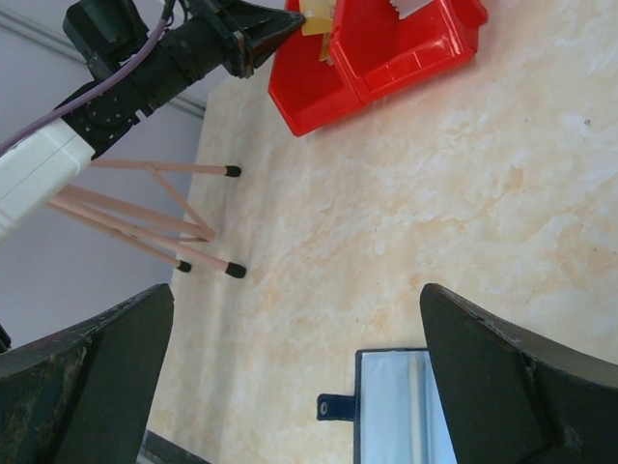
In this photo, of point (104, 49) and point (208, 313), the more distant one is point (208, 313).
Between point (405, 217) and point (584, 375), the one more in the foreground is point (584, 375).
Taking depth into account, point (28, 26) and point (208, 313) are 64.0 centimeters apart.
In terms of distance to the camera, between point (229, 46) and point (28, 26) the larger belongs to point (28, 26).
